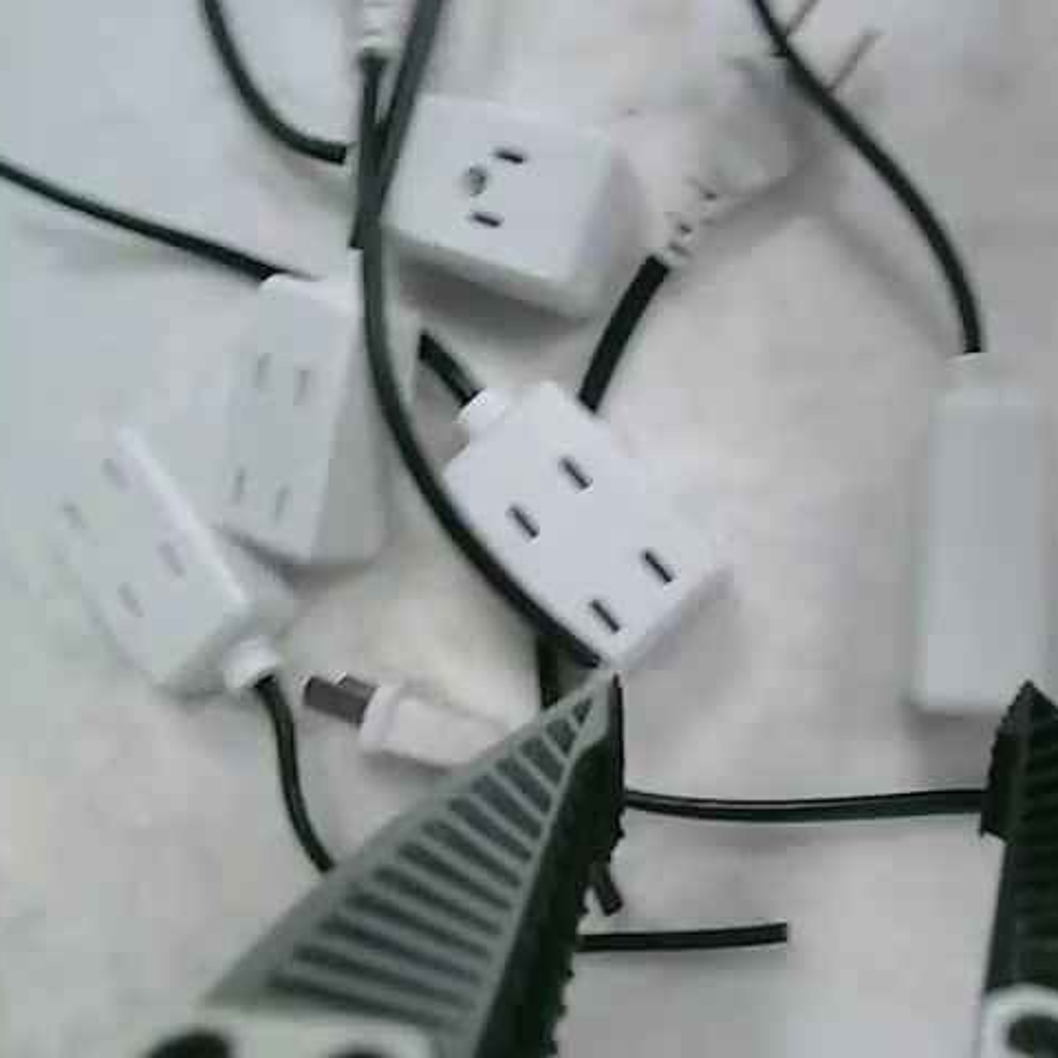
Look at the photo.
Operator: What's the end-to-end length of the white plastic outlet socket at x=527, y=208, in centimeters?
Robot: approx. 4.5 centimeters
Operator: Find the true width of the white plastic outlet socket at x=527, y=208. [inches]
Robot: approx. 1.2 inches
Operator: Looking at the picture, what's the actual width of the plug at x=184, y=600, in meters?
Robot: approx. 0.027 meters
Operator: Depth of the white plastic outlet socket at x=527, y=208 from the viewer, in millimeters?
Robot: approx. 175 millimeters
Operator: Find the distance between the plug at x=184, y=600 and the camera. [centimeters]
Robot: approx. 18.8 centimeters
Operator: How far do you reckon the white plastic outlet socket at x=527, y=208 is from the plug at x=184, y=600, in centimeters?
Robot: approx. 9.7 centimeters
